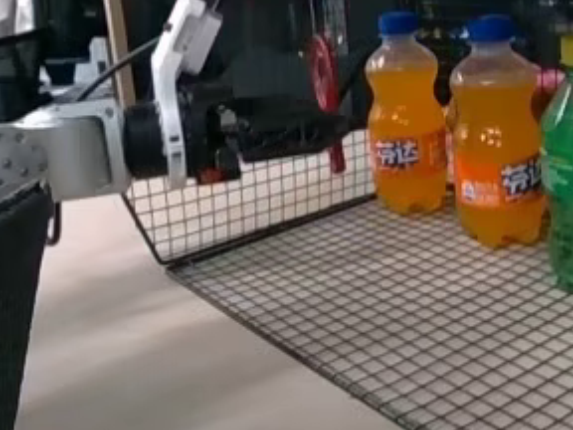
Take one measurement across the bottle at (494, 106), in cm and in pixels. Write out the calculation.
Real span: about 15.4 cm
Edge pixels: (490, 16), (501, 243)
Span in pixels = sqrt((501 - 490)^2 + (243 - 16)^2) = 227 px
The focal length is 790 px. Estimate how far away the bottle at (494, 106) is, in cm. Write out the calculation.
Depth = focal length * real span / span in pixels = 790 * 15.4 / 227 = 53.6 cm
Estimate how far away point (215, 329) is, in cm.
47.9
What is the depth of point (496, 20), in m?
0.526
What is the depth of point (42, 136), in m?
0.459
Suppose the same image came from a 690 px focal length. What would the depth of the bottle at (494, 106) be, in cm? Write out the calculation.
Depth = focal length * real span / span in pixels = 690 * 15.4 / 227 = 46.8 cm
